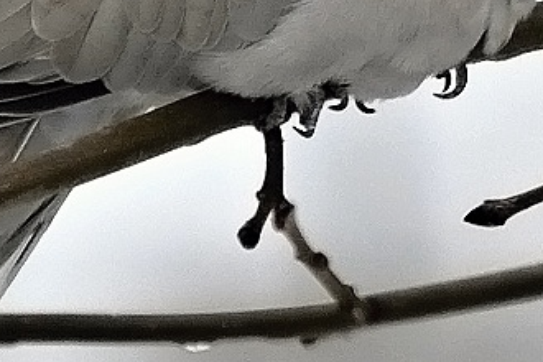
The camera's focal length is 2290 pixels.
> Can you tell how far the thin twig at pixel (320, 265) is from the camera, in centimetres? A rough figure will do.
61
